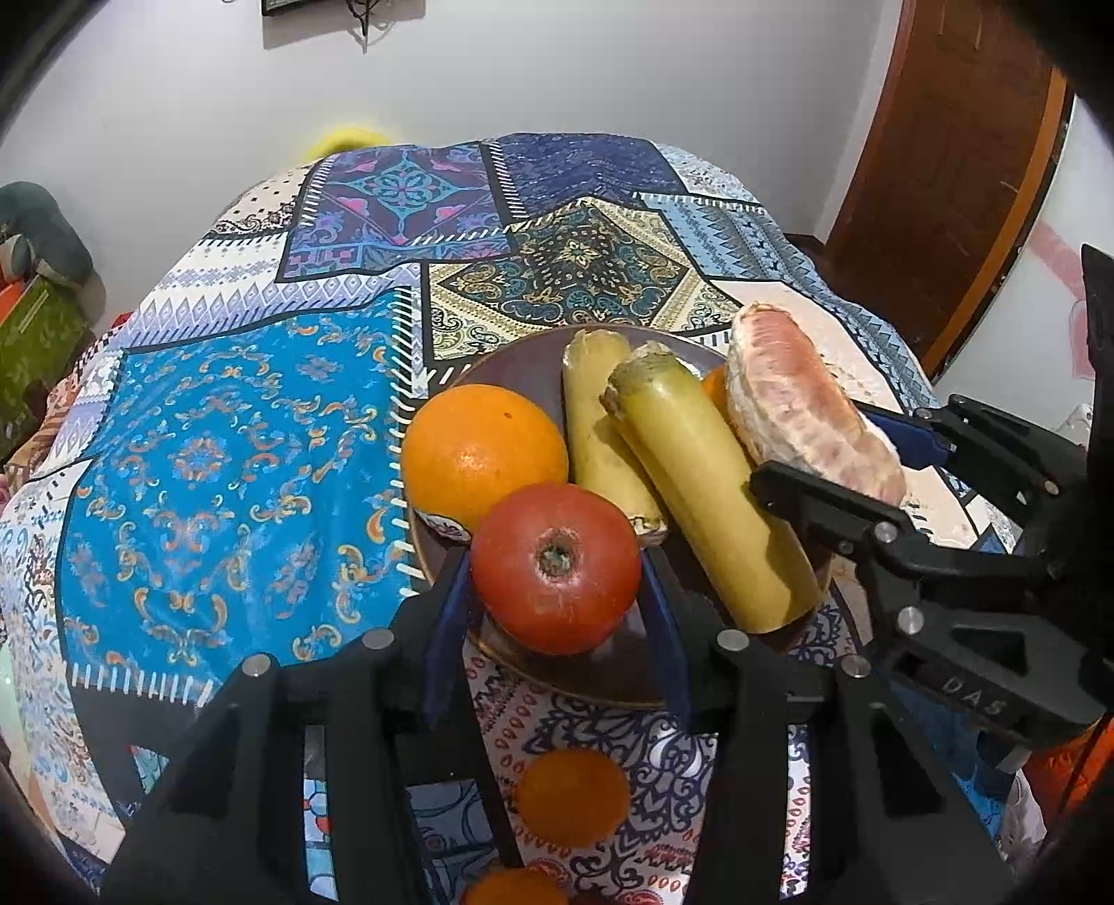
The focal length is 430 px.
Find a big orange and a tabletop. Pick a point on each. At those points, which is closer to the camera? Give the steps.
Big orange: at (481, 453), depth ≈ 13.9 cm
Tabletop: at (230, 446), depth ≈ 17.5 cm
Compare the depths: 13.9 < 17.5
Answer: big orange
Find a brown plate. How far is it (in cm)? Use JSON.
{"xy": [502, 363], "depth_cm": 21.3}
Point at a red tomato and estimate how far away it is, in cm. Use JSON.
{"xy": [558, 568], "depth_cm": 9.9}
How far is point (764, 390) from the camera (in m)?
0.134
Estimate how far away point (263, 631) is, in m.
0.134
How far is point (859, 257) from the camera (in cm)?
149.1
